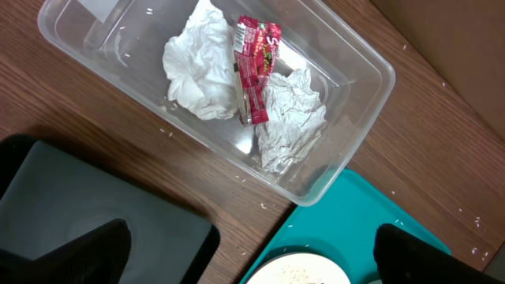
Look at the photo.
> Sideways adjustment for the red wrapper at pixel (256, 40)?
0.4 centimeters to the right
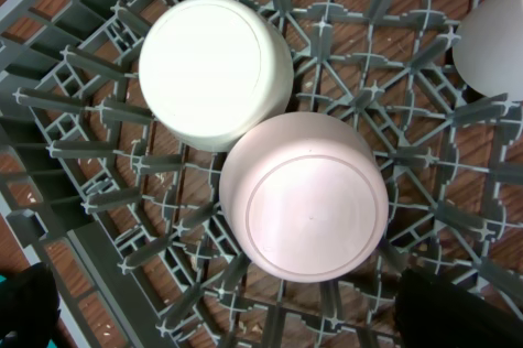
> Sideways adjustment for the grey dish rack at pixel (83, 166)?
15.0 centimeters to the left
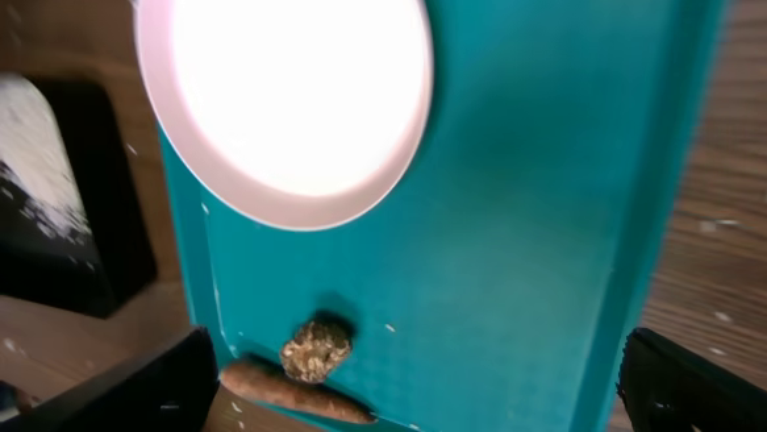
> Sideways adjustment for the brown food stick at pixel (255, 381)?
12.4 centimeters to the left
